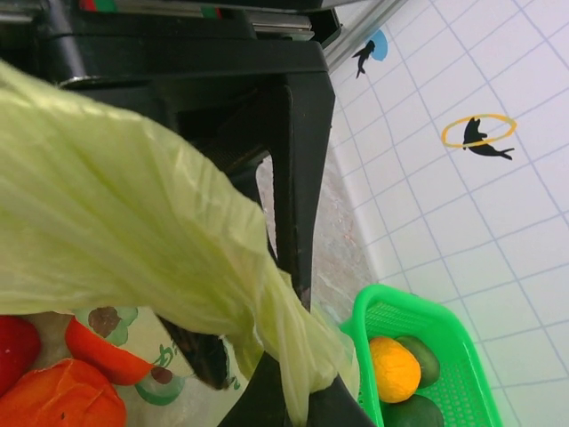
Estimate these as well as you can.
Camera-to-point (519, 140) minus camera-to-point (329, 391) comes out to 43.9 centimeters.
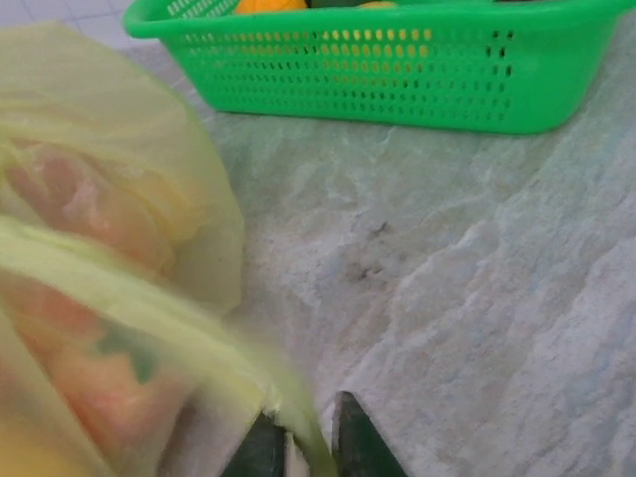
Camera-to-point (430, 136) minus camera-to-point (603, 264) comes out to 9.9 centimeters.
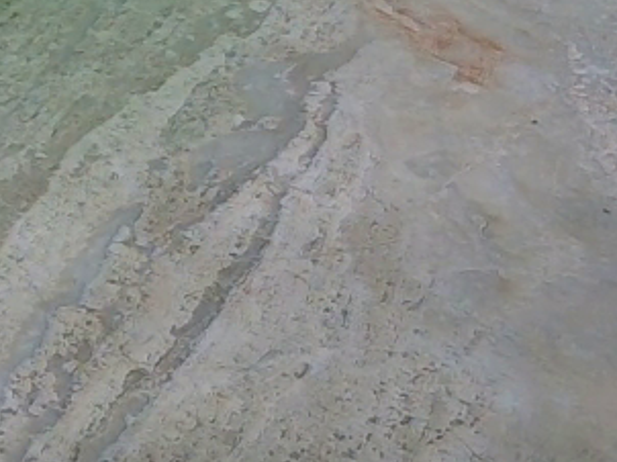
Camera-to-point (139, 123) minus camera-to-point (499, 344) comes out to 4.6 centimeters.
